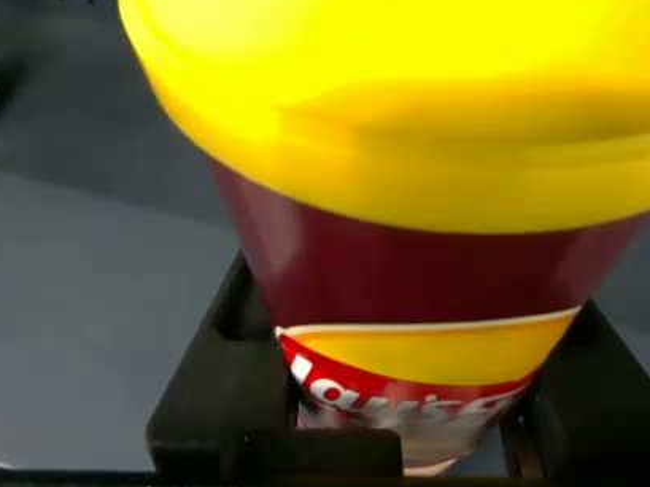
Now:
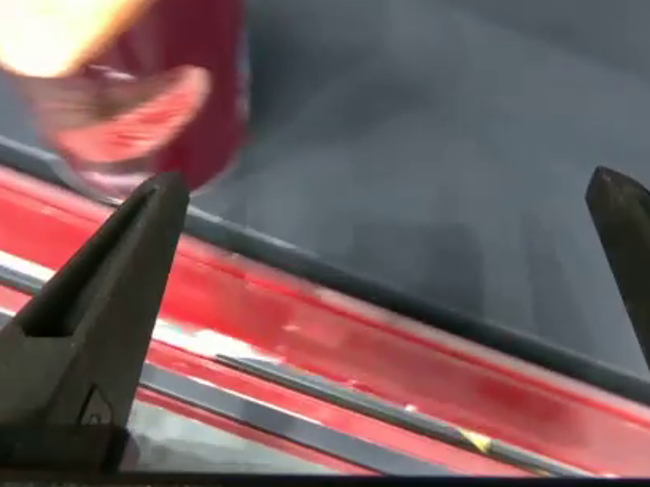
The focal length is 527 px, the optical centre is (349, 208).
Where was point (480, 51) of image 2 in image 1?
hidden
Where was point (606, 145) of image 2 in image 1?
out of view
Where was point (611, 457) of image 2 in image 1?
out of view
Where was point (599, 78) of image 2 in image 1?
out of view
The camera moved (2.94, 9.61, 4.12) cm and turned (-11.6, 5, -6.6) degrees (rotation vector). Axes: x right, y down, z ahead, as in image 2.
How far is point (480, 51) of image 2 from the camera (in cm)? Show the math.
Same point in image 1: hidden, so can't triangulate
Estimated depth ~ 23.9 cm
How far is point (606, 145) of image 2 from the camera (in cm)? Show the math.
Same point in image 1: out of view, so can't triangulate
Estimated depth ~ 23.1 cm
